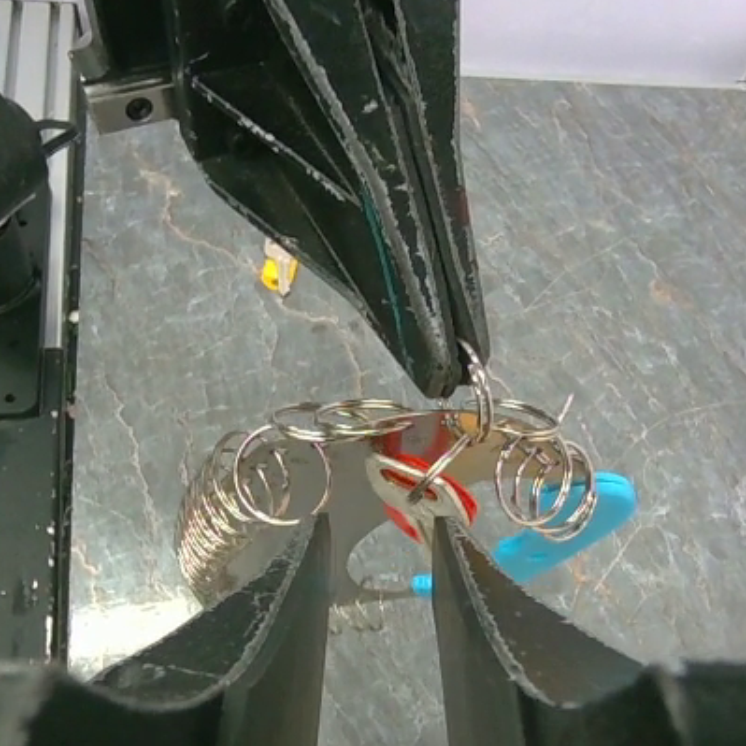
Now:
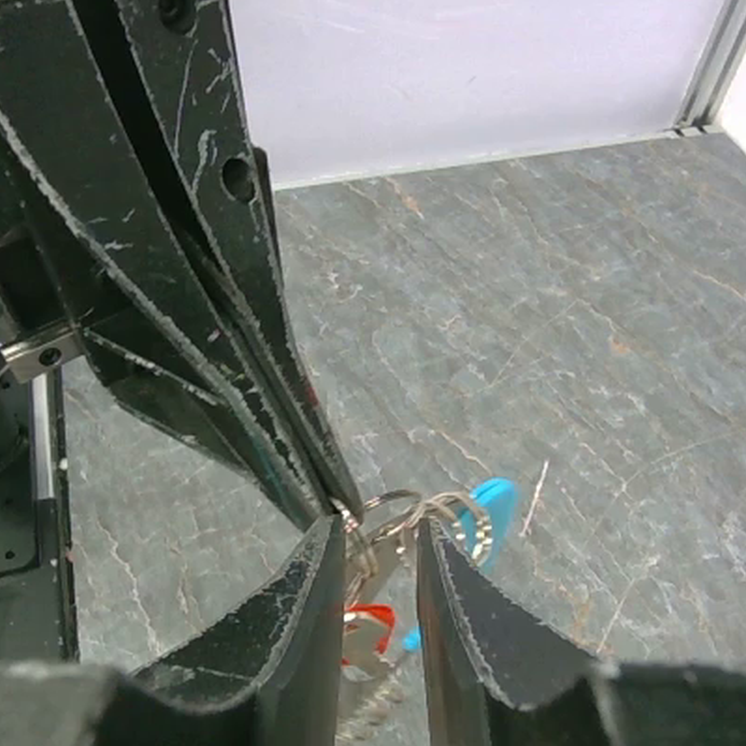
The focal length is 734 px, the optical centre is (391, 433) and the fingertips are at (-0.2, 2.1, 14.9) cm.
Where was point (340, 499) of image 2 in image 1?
[470, 343]
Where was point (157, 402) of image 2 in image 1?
[258, 192]
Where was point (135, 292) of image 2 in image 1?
[289, 24]
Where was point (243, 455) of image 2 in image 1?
[354, 274]
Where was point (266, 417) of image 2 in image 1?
[410, 225]
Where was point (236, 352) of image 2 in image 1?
[393, 134]
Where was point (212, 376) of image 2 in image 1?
[357, 158]
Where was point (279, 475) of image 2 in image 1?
[407, 300]
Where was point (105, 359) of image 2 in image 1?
[206, 125]
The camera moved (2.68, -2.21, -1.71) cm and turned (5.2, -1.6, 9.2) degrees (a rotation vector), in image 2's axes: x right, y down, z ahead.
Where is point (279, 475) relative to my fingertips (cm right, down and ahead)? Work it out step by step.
In image 1: (407, 300)
Lens distortion: small
Without the rotation = (407, 300) rotated by (-5.2, 1.6, -9.2) degrees = (411, 365)
Parallax in x = 411 - 279 = 132 px
Pixels from centre = 411 - 391 = 20 px
Depth = (focal length × move right - pixels from centre × move ahead) / parallax = (734 × 2.68 - 20 × (-1.71)) / 132 = (1967.12 - (-34.2)) / 132 = 2001.32 / 132 = 15.2 cm
Right of the camera = (x - centre x) × depth / focal length = (279 - 391) × 15.2 / 734 = -2.3 cm
Down from the camera = (y - centre y) × depth / focal length = (475 - 433) × 15.2 / 734 = 0.9 cm
Offset = (right, down, depth) - fingertips = (-2.3, 0.9, 15.2) - (-0.2, 2.1, 14.9) = (-2.1, -1.2, 0.3) cm
Between the fingers? maybe
